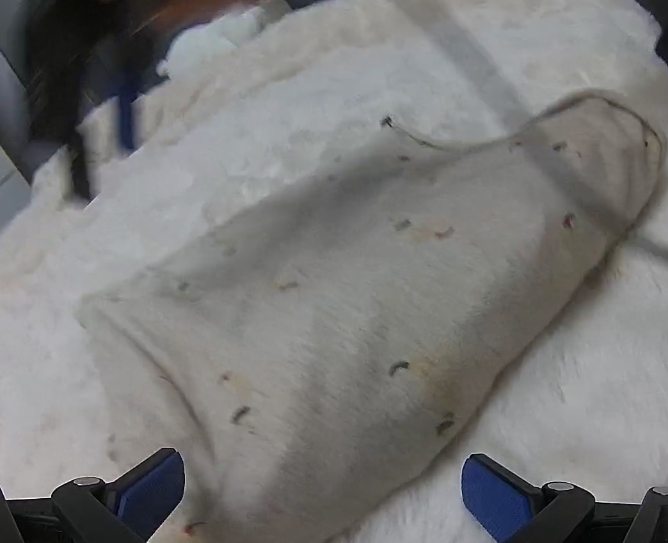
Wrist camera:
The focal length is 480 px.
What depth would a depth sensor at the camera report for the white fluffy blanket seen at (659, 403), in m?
0.135
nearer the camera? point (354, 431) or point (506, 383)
point (354, 431)
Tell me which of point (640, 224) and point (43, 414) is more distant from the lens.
point (43, 414)
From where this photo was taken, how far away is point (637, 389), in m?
0.144
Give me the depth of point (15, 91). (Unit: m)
1.868
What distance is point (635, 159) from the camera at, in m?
0.199
